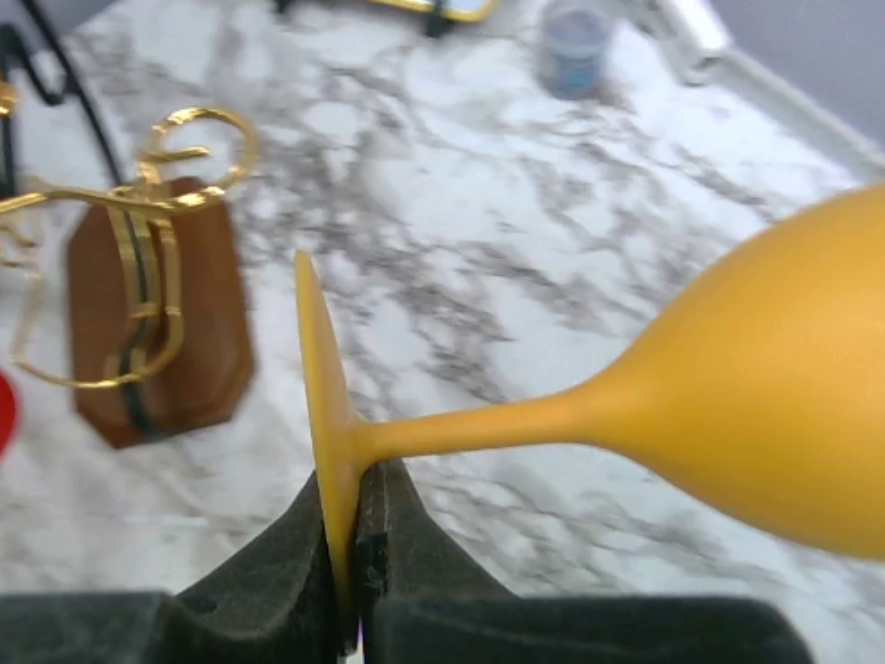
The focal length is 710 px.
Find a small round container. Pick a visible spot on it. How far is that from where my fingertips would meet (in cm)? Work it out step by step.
Where the fingertips would meet: pixel (360, 466), depth ≈ 14.9 cm
Small round container: pixel (575, 31), depth ≈ 54.8 cm
Ahead = object depth − fingertip depth = 54.8 − 14.9 = 39.9 cm
Right of the fingertips ≈ 14.9 cm
Down from the fingertips ≈ -29.1 cm
Straight-line distance = √(ahead² + right² + down²) = √(39.9² + 14.9² + (-29.1)²) = 51.6 cm
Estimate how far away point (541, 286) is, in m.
0.521
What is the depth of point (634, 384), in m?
0.133
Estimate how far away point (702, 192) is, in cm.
53.7
